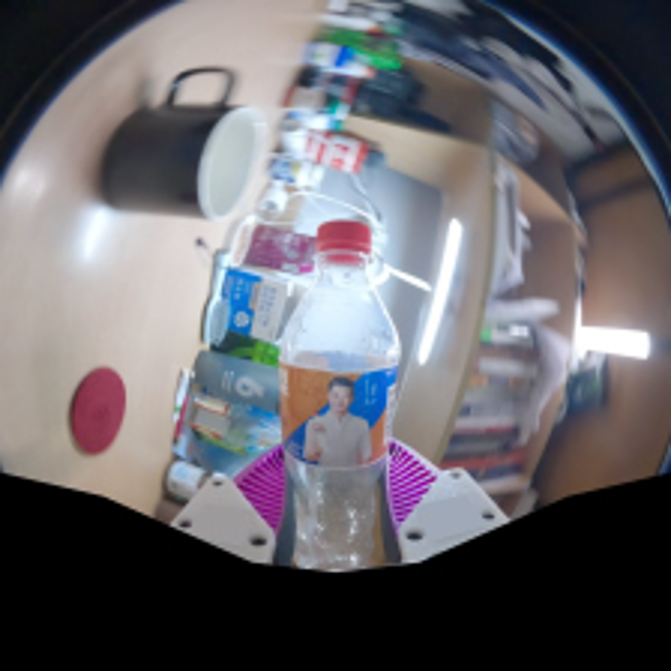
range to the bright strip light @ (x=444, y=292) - 50.7 centimeters
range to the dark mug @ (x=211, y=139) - 9.9 centimeters
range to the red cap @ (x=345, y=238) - 10.2 centimeters
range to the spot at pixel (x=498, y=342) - 48.2 centimeters
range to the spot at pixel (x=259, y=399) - 45.6 centimeters
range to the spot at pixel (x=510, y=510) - 46.7 centimeters
